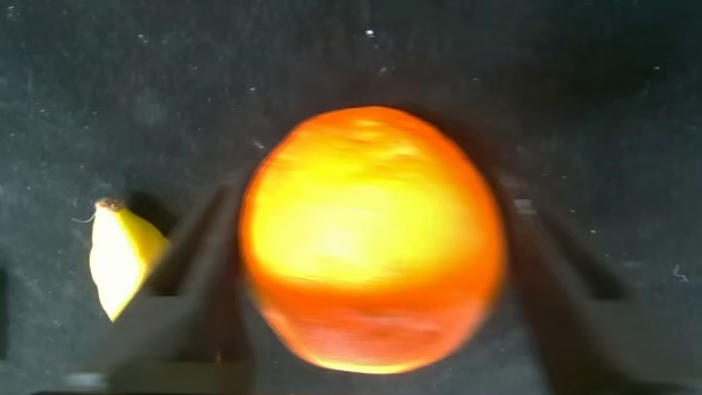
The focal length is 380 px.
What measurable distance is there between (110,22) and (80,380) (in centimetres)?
10.3

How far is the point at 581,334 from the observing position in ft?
0.260

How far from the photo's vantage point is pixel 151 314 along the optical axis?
76 millimetres

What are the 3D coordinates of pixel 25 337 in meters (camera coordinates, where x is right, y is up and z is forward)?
(-0.174, -0.075, 0.194)

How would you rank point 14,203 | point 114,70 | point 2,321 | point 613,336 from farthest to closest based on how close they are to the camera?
point 2,321 > point 14,203 > point 114,70 > point 613,336

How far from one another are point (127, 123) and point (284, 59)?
62 mm

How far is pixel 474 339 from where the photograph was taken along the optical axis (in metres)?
0.184

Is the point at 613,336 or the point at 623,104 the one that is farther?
the point at 623,104

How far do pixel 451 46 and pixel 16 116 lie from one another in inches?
5.95

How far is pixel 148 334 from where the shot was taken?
73 millimetres

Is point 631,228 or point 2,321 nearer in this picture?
point 631,228

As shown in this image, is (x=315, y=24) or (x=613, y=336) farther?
(x=315, y=24)

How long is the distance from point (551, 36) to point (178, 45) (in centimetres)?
11.7

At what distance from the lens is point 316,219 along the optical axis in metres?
0.091

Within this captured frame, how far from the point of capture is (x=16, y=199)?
0.147m

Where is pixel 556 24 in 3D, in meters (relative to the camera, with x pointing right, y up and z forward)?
(0.062, 0.052, 0.114)

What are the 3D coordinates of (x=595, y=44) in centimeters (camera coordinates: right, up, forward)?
(7.6, 4.8, 11.7)

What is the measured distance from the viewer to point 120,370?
0.216 ft

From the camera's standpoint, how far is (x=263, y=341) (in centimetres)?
19.3

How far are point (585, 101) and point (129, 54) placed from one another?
151mm

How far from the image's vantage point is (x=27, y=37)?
0.115 meters

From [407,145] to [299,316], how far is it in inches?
2.03

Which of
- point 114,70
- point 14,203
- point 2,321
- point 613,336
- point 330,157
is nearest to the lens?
point 613,336
